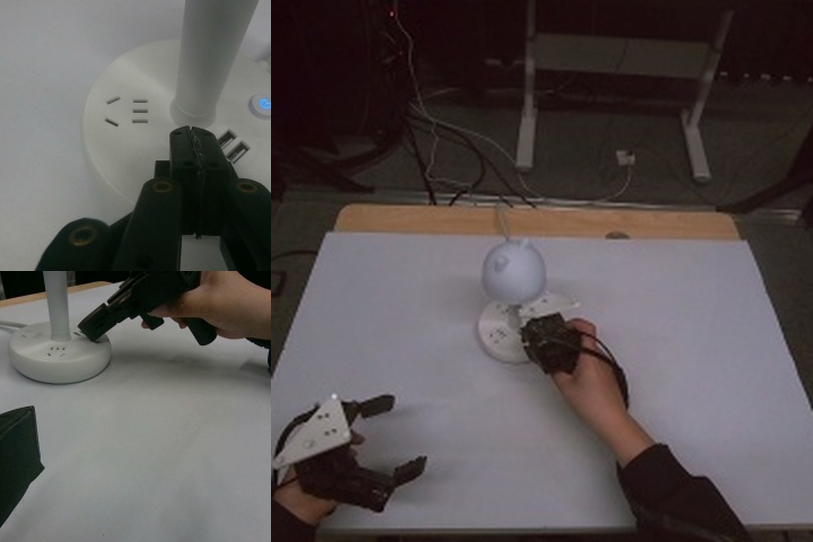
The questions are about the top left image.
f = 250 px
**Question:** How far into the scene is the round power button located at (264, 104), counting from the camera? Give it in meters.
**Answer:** Depth: 0.125m.

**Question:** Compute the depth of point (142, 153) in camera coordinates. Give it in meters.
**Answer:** Approximately 0.118m.

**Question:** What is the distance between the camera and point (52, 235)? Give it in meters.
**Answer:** Point (52, 235) sits about 0.131m away.

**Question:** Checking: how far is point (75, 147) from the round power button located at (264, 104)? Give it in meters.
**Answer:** The distance is about 0.112m.

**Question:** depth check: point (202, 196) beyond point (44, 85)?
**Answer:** nope

